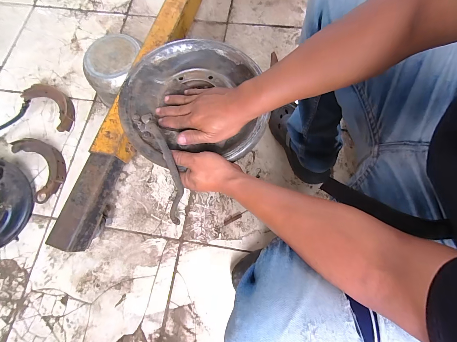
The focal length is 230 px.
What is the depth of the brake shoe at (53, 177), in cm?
72.3
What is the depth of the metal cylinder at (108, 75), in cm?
76.1
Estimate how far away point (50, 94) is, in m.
0.77
